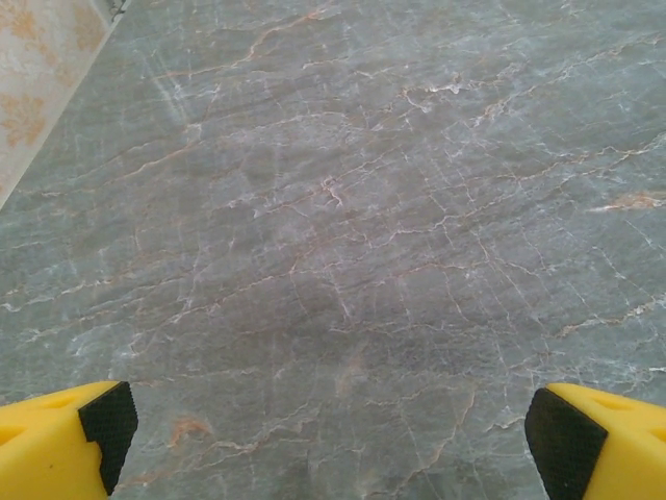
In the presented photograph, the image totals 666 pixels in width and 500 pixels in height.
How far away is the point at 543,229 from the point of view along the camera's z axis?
0.201 meters

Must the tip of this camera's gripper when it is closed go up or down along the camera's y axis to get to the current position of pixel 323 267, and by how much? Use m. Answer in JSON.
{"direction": "up", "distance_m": 0.026}

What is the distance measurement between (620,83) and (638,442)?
0.254 metres

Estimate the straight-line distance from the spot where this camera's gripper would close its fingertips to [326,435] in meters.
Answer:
0.086

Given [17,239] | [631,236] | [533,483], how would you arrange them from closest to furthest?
1. [533,483]
2. [631,236]
3. [17,239]

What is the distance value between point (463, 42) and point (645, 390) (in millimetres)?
240

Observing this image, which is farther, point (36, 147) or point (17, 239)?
point (36, 147)

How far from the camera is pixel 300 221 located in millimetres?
228

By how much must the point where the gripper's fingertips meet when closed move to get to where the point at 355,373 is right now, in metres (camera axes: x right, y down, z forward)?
(0.011, 0.019, 0.086)

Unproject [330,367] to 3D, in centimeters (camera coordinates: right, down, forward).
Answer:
(0.1, 5.2, 18.3)

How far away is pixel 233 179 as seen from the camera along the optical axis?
9.96 inches

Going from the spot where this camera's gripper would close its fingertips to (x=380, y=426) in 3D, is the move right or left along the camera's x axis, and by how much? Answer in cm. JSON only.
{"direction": "right", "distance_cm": 2.0}

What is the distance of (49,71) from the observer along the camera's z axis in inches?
15.41

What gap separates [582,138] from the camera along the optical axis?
0.226m

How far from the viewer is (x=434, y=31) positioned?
0.298m

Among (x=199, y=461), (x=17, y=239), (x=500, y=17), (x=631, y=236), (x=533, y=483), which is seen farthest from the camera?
(x=500, y=17)

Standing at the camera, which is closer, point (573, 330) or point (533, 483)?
point (533, 483)

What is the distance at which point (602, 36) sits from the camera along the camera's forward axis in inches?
10.49

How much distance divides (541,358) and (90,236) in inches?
9.96

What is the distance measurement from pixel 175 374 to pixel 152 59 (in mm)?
275

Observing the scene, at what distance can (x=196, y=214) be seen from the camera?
0.799 feet

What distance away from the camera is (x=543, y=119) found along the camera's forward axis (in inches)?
9.36

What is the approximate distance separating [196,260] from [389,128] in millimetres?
141

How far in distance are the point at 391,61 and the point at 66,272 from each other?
0.251m

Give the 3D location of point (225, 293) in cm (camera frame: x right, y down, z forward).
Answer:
(-5.3, 2.2, 21.2)

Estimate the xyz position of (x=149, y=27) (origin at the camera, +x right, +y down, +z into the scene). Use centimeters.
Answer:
(-16.4, -20.5, 37.2)

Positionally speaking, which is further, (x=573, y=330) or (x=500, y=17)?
(x=500, y=17)
